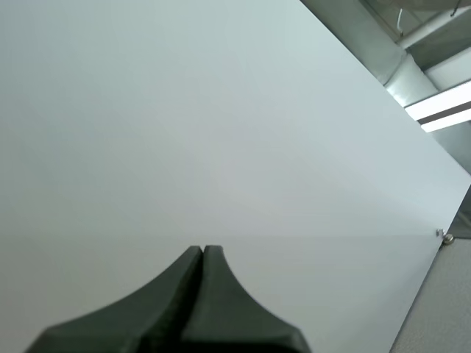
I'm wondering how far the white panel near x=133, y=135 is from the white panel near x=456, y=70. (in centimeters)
154.2
